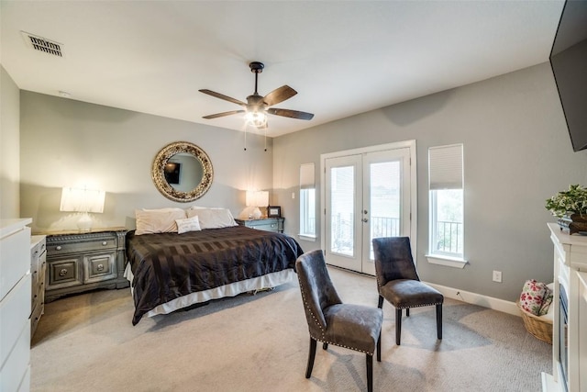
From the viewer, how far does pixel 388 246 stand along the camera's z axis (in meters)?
2.62

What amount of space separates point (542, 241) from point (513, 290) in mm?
608

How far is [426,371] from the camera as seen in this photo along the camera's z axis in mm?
1855

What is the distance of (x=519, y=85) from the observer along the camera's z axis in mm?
2682

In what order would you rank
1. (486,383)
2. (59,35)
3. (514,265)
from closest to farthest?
(486,383), (59,35), (514,265)

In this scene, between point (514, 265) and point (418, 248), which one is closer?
point (514, 265)

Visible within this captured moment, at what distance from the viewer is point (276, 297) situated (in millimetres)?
3203

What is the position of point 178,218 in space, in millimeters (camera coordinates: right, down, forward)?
(-1862, 356, 4035)

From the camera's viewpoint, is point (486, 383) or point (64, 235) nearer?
point (486, 383)

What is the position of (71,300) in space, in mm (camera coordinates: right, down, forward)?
(-2762, 1299, 3098)

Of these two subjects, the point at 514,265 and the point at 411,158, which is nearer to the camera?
the point at 514,265

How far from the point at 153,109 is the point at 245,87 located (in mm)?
1844

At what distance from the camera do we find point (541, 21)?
194 cm

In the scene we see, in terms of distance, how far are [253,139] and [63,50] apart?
3460mm

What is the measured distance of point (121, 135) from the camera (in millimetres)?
3973

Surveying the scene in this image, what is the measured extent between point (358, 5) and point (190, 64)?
5.74ft

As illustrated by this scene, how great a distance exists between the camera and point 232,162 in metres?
5.22

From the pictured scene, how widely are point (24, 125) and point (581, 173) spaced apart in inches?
251

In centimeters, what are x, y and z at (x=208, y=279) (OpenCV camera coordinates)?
(-93, 92, 274)

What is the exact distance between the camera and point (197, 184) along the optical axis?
15.6 ft

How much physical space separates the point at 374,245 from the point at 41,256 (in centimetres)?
350

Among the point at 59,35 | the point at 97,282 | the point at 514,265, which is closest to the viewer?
the point at 59,35

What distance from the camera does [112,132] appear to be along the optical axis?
3.90 meters
